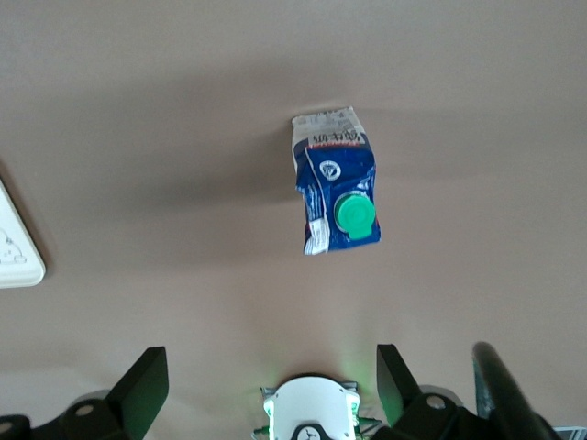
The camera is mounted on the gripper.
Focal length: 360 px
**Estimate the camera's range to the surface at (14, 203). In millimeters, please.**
499 millimeters

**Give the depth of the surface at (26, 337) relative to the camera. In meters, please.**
0.628 meters

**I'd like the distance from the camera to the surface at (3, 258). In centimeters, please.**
53.8 centimeters

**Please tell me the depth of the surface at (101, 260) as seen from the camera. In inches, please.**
21.5 inches

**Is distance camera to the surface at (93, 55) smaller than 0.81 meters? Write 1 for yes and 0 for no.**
1

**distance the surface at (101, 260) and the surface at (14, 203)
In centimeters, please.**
13.9 centimeters

